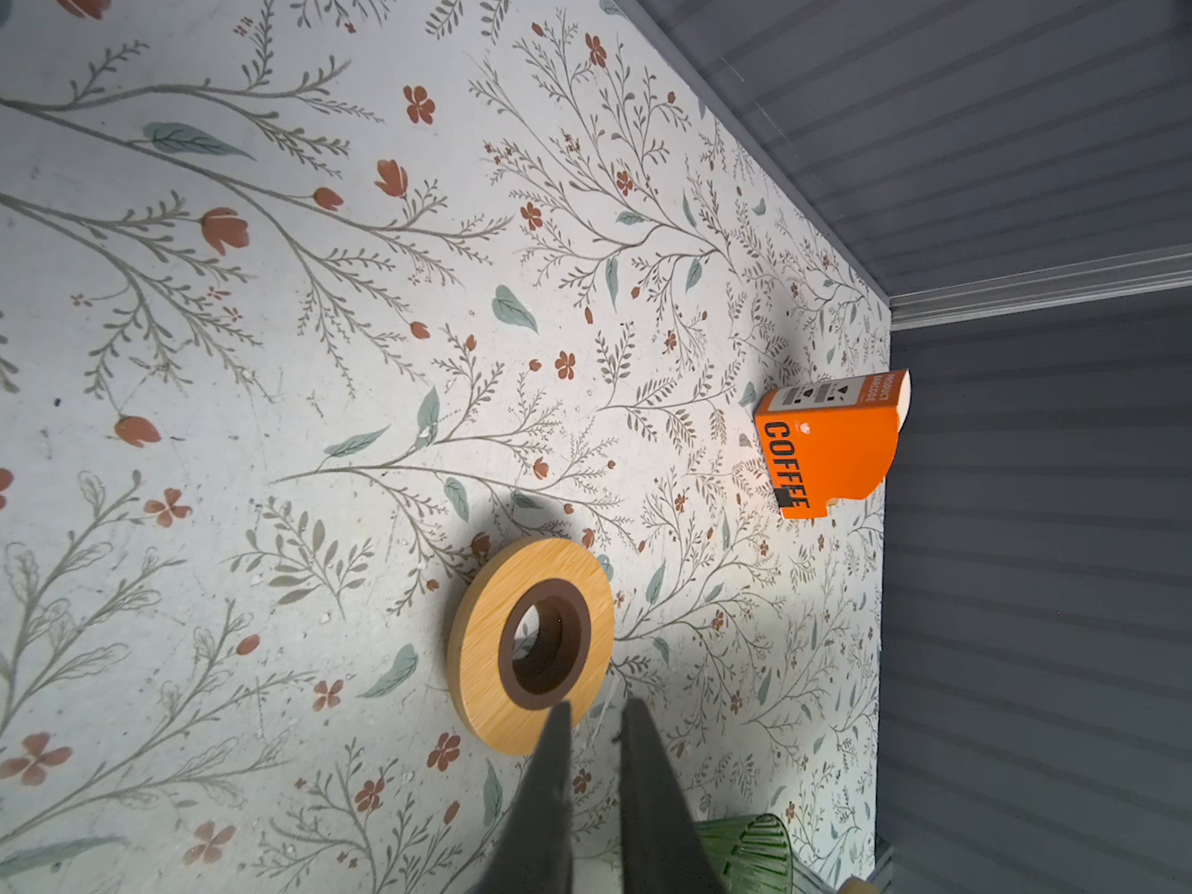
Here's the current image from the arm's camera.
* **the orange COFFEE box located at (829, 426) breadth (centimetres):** 11
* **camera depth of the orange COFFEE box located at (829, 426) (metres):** 0.43
